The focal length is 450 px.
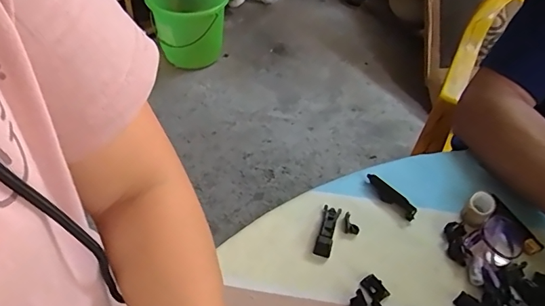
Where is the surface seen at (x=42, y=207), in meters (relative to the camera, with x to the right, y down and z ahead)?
(-0.104, 0.025, 0.203)

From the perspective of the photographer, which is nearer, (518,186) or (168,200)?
(168,200)

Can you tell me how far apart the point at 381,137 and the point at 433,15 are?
628mm

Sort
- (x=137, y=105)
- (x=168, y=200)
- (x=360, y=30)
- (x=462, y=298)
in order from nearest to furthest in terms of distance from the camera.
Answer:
(x=137, y=105)
(x=168, y=200)
(x=462, y=298)
(x=360, y=30)

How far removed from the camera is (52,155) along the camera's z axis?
22.7 centimetres

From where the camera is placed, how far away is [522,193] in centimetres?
53.8

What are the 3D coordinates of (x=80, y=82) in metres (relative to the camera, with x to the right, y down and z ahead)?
(-0.097, -0.036, 0.228)

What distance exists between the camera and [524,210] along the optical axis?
539 mm

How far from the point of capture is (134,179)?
0.938 feet

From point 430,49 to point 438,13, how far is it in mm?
154

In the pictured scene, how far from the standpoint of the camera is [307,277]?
1.577 feet

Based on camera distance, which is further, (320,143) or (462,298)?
(320,143)

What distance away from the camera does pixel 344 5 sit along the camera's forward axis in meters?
2.593

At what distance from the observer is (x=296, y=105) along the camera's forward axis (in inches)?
74.64

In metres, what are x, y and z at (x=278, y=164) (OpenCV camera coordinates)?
(0.021, 0.041, 1.655)

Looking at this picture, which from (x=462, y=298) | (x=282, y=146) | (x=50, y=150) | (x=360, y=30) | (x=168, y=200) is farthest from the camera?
(x=360, y=30)

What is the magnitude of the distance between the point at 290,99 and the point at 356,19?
2.795 ft

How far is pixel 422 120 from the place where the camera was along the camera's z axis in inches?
76.47

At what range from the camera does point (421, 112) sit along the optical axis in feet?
6.530

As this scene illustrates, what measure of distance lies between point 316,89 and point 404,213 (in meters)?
1.444

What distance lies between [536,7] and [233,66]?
148.3 centimetres

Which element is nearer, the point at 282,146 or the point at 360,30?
the point at 282,146

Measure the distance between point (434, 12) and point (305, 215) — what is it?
172.1 centimetres
